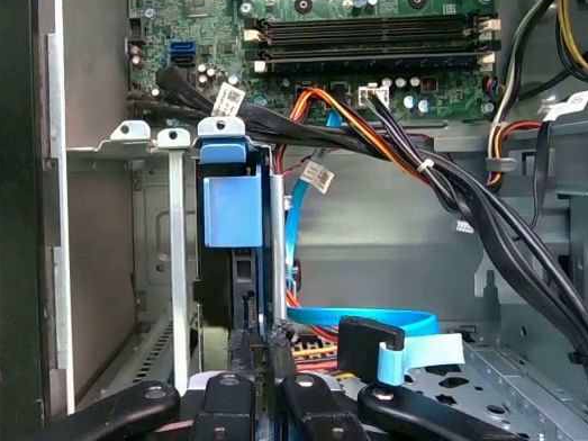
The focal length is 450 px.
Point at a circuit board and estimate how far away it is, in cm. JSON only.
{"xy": [180, 1], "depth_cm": 30.5}
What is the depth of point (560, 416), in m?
0.201
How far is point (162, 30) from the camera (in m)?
0.306
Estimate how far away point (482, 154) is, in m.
0.298
